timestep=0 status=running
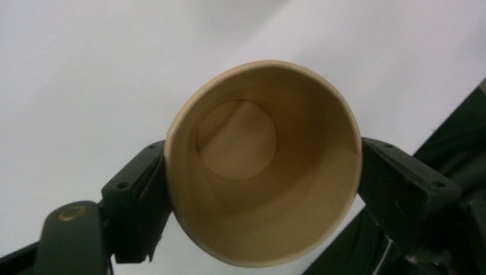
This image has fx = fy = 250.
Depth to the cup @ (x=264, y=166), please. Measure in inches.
6.4 inches
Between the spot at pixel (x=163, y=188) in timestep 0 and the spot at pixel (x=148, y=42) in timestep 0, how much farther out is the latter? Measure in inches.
5.5 inches
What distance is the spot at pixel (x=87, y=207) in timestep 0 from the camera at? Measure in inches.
2.5 inches
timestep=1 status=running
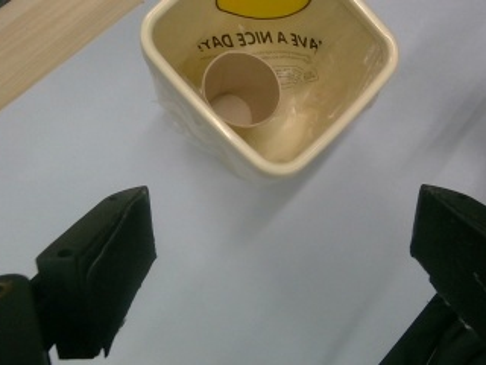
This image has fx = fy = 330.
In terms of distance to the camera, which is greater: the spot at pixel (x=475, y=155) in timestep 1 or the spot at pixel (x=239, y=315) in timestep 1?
the spot at pixel (x=475, y=155) in timestep 1
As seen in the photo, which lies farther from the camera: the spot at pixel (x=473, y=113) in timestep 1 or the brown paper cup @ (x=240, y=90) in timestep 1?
the spot at pixel (x=473, y=113) in timestep 1
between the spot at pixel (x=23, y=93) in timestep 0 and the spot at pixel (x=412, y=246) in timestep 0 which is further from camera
the spot at pixel (x=23, y=93) in timestep 0
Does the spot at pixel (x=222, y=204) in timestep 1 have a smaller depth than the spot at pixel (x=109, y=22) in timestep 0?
no
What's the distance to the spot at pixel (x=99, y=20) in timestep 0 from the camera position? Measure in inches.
8.3 inches
